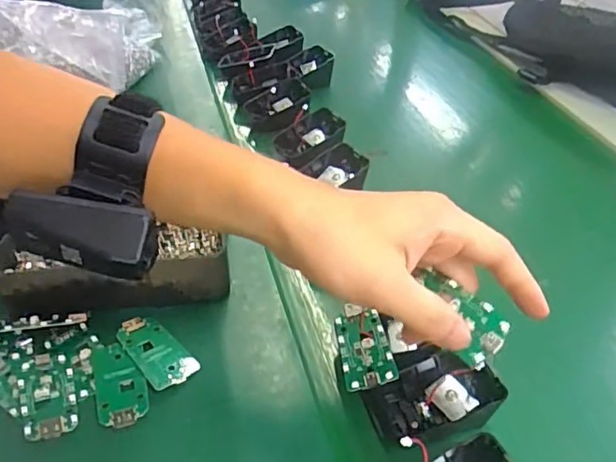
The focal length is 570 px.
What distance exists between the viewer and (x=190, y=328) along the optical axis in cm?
39.7

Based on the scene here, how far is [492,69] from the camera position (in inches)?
31.07

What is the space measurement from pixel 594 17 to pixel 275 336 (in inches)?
28.31

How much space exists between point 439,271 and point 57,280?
25.4 centimetres

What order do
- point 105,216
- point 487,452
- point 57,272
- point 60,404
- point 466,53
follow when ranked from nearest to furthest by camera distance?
point 105,216, point 487,452, point 60,404, point 57,272, point 466,53

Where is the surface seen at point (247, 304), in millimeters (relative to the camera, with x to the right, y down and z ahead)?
(-44, 53, 413)

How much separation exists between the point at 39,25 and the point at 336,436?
0.459 metres

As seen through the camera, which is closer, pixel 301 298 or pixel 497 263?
pixel 497 263

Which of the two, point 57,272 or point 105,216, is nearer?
point 105,216

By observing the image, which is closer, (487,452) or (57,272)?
(487,452)

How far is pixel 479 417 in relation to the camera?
33.1cm

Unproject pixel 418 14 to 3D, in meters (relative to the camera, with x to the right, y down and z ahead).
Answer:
(0.196, -0.383, 1.009)

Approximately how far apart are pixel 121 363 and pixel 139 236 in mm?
139

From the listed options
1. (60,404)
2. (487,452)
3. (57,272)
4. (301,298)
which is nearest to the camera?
(487,452)

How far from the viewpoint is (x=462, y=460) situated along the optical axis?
0.309m

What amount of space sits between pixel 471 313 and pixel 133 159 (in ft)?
0.622

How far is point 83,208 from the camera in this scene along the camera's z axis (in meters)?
0.275

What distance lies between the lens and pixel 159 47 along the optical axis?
72.5 cm

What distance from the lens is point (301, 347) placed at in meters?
0.397

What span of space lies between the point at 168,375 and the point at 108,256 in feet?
0.410

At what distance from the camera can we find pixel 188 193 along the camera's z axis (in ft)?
0.947

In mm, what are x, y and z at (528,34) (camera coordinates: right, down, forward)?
(308, -274, 796)

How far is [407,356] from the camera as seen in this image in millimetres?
359
